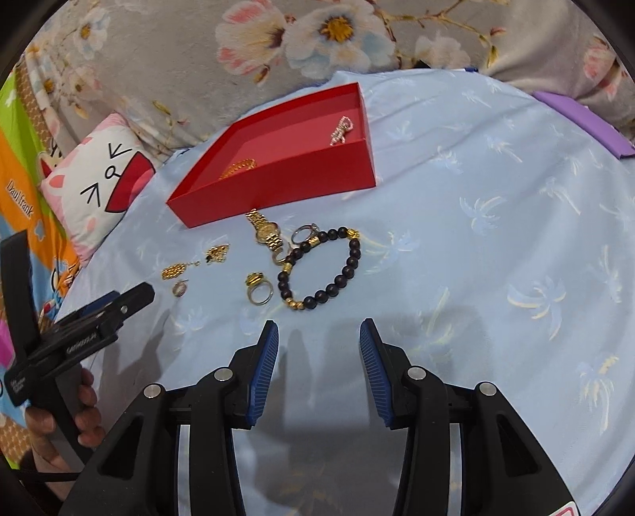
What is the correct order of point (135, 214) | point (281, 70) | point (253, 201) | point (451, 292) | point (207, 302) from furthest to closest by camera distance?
point (135, 214)
point (281, 70)
point (253, 201)
point (207, 302)
point (451, 292)

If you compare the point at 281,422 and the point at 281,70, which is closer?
the point at 281,422

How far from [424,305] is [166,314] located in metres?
0.221

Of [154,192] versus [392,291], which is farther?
[154,192]

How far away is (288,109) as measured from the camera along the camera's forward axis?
36.1cm

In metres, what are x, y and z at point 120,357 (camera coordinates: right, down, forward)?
(-0.217, 0.099, 0.188)

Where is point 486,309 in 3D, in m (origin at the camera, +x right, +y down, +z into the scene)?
(0.094, 0.024, 0.114)

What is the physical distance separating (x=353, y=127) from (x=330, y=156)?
0.152m

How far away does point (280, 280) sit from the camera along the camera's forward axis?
0.571 feet

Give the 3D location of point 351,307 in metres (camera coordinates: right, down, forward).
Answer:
(0.020, 0.025, 0.147)

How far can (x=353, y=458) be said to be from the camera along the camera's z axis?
9.2 centimetres

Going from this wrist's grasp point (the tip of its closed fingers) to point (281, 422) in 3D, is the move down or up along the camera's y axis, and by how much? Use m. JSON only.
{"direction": "down", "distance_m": 0.048}

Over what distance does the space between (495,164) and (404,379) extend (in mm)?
230

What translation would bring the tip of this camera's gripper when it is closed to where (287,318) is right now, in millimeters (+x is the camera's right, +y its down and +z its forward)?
(-22, -3, 28)

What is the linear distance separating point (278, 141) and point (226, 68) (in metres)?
0.285

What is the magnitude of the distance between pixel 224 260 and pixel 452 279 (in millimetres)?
189

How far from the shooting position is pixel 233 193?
23.3cm

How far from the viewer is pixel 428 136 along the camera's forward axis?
244mm

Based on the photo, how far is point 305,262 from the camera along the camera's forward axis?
0.183 m

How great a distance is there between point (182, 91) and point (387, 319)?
663 mm

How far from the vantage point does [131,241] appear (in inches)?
14.00

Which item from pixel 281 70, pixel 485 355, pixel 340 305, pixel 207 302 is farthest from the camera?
pixel 281 70

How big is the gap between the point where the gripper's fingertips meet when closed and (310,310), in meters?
0.028

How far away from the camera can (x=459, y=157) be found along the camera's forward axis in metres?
0.199

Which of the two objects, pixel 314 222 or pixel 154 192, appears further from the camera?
pixel 154 192

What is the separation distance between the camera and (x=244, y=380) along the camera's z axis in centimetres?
7.8

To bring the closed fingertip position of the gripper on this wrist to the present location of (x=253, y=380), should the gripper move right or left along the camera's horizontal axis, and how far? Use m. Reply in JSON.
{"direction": "left", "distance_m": 0.024}
